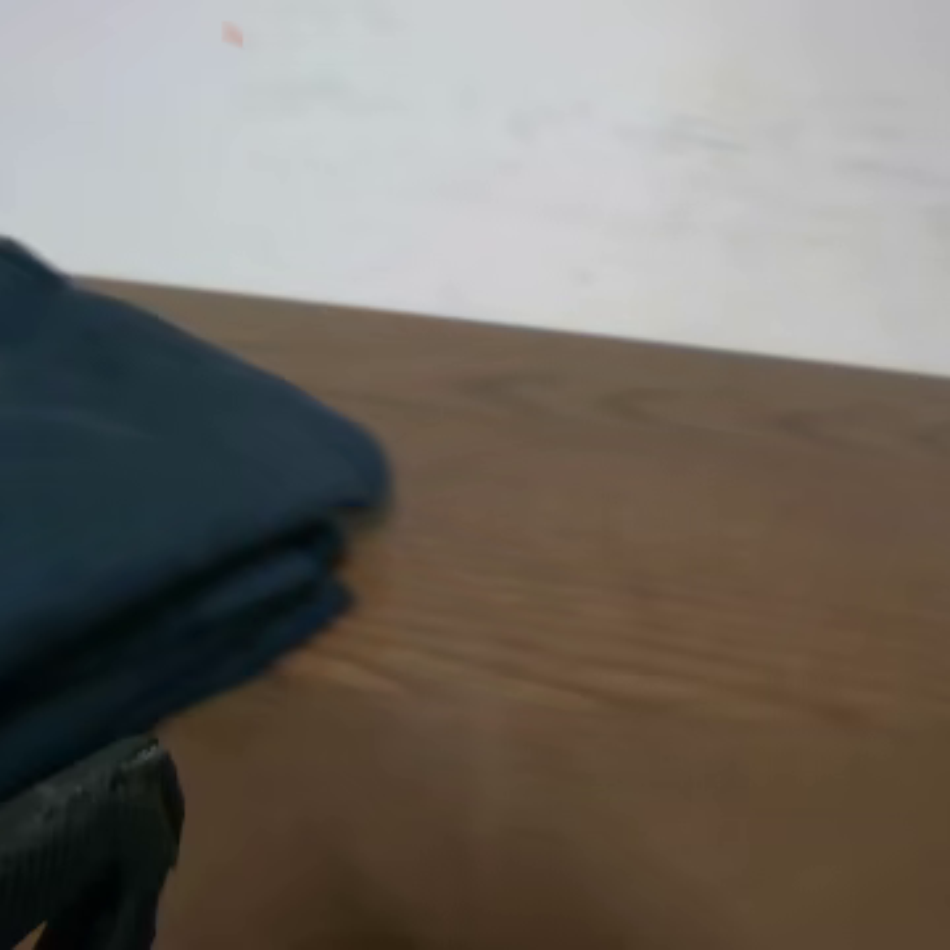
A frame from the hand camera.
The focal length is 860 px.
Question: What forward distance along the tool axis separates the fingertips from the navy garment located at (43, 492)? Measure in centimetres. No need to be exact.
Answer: ~18 cm

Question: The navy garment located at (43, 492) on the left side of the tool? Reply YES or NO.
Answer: YES

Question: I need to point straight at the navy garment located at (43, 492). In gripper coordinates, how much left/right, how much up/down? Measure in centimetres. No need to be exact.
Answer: 18 cm left, 6 cm down

